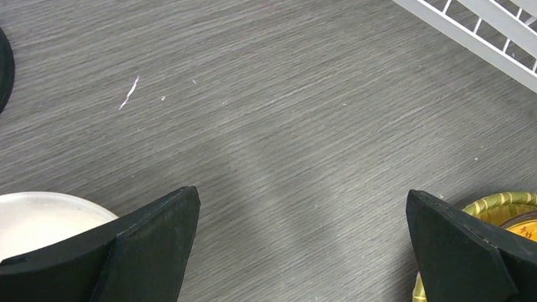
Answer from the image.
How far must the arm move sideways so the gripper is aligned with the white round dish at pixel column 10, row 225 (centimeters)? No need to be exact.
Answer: left by 14cm
